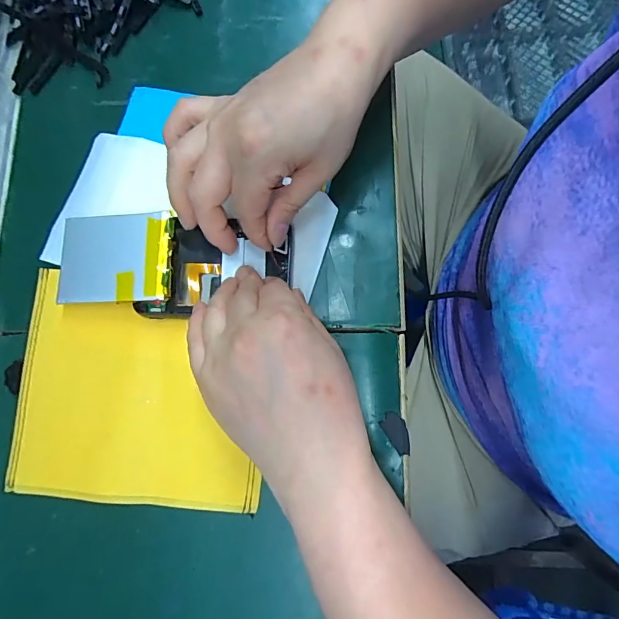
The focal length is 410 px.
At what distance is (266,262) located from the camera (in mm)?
289

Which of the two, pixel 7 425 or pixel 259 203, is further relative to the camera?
pixel 7 425

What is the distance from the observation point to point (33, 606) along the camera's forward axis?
272 mm

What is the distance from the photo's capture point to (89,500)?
27.5 cm

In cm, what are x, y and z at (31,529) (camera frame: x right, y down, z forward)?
(-18.6, 14.7, 27.7)

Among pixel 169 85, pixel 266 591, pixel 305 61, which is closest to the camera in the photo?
pixel 305 61

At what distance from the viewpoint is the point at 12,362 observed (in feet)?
0.963

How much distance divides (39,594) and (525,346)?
1.142 feet

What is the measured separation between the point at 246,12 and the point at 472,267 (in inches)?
11.09

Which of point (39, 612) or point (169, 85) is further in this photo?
point (169, 85)

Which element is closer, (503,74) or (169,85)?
(169,85)

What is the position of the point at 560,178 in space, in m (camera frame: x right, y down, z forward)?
(0.139, -0.073, 0.229)

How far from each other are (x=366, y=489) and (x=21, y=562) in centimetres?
24.7

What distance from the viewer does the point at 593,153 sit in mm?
211

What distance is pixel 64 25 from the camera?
0.332 m

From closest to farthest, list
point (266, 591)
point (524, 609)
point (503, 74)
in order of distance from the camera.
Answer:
1. point (266, 591)
2. point (524, 609)
3. point (503, 74)

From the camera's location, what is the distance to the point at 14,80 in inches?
13.36

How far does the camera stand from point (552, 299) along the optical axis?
0.235 metres

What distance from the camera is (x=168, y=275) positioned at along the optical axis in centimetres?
27.6

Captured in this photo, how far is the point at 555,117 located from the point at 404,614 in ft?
0.746

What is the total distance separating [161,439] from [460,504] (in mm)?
296

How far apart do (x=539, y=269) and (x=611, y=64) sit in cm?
11.2

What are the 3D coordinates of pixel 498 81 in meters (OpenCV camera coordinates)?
(0.311, -0.375, 0.681)
